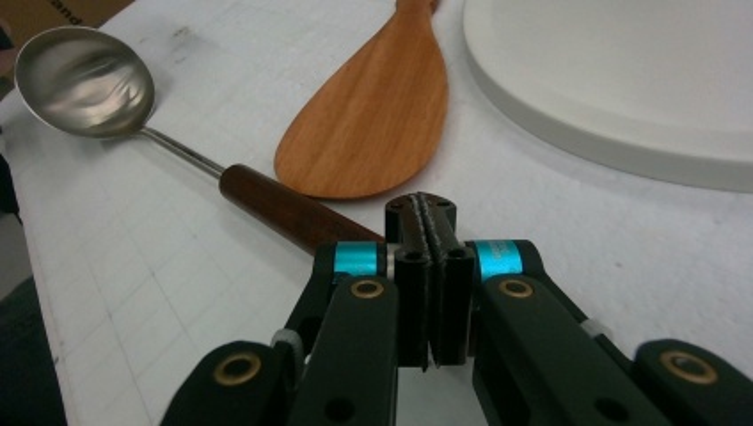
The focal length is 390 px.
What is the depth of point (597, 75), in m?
0.13
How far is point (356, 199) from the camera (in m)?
0.15
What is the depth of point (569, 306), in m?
0.07
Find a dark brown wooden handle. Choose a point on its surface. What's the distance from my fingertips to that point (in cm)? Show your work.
Where the fingertips would meet: pixel (407, 234), depth ≈ 11.2 cm
Dark brown wooden handle: pixel (292, 212), depth ≈ 13.5 cm
Ahead = object depth - fingertip depth = 13.5 - 11.2 = 2.3 cm
Right of the fingertips ≈ -3.9 cm
Down from the fingertips ≈ -0.6 cm
Distance = √(ahead² + right² + down²) = √(2.3² + (-3.9)² + (-0.6)²) = 4.6 cm
